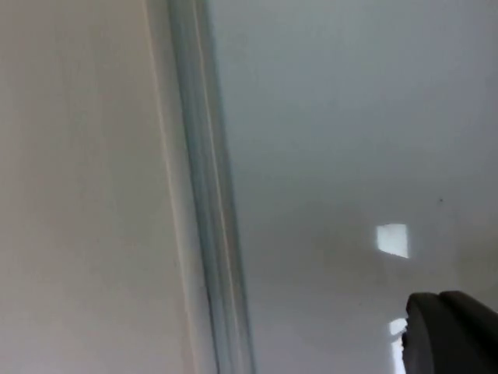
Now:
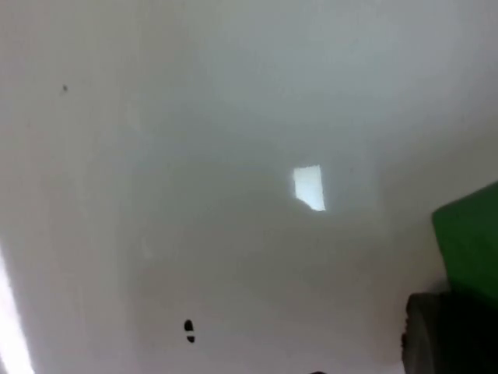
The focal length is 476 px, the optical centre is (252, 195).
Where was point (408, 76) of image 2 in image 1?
out of view
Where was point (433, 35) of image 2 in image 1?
out of view
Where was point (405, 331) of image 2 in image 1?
on the gripper
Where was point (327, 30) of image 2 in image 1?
out of view
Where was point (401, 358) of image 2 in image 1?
on the gripper
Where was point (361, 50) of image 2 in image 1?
out of view
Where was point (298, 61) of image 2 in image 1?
out of view
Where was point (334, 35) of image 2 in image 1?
out of view
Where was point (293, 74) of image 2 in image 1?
out of view
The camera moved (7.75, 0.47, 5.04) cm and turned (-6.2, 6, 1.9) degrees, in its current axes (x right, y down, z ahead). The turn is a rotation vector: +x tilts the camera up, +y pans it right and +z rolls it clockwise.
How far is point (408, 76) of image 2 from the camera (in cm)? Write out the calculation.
Match in image 1: out of view, so can't triangulate
Depth ≈ 12.3 cm
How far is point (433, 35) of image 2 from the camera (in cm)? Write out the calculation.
Match in image 1: out of view, so can't triangulate
Depth ≈ 12.3 cm
